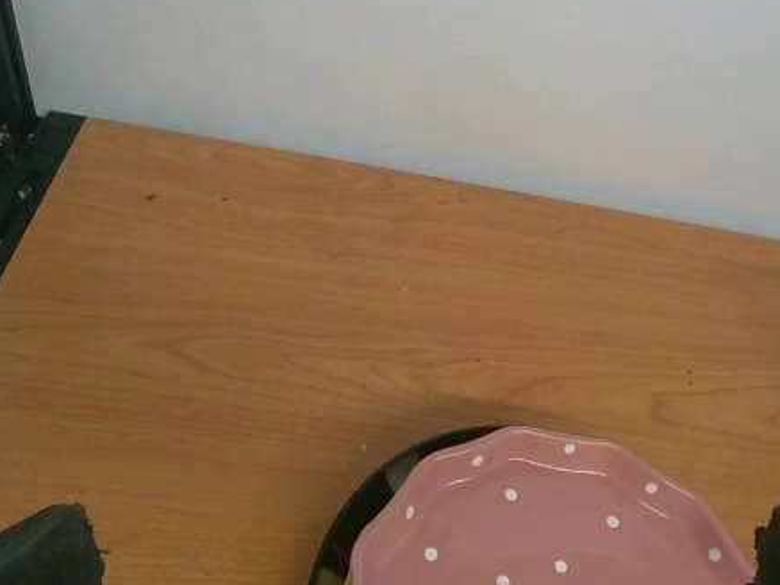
Prompt: Where is the pink plate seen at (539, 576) vertically relative to where my hand is pointing, in the wrist camera image in meters?
Response: Down: 0.181 metres.

Prompt: how far sideways is the pink plate from the tool tip
Give it in meters.
Response: Right: 0.053 metres.

Prompt: How deep is the pink plate relative to the fingertips, in the gripper's pointing direction in meters?
Response: 0.165 metres.

